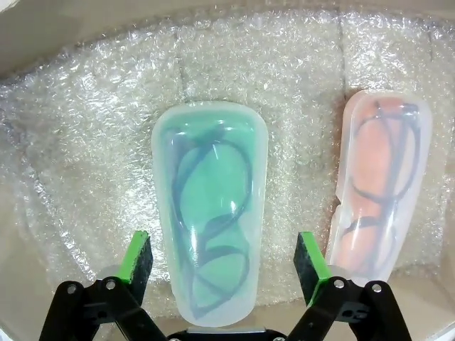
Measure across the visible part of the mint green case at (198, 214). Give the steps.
True span ≈ 6.8 cm
Endpoints: (159, 214), (262, 214)
Span in pixels = 262 − 159 = 103 px
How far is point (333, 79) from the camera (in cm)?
14.1
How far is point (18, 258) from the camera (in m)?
0.123
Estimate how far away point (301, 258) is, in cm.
12.3
